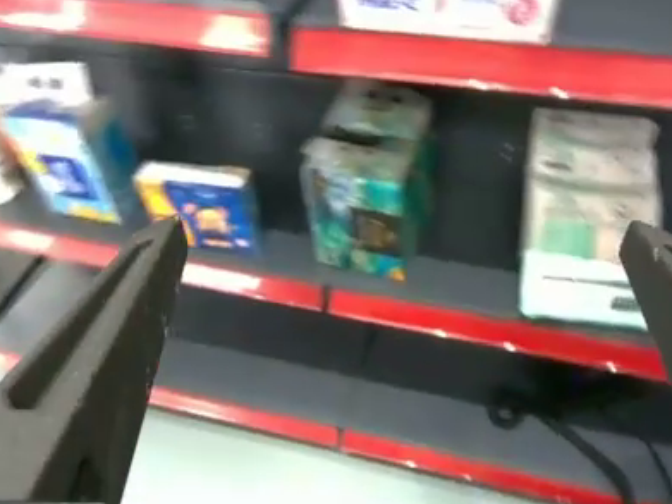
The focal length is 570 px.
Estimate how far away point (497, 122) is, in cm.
84.1
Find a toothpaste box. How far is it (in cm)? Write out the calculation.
Pixel: (196, 193)
Edges: (145, 204), (256, 211)
Span in pixels = √((256 − 145)² + (211 − 204)²) = 111 px
Actual span ≈ 16.3 cm
Depth = focal length × actual span ÷ span in pixels = 570 × 16.3 ÷ 111 = 83.7 cm
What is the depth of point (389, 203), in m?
0.71
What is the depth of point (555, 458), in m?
1.00
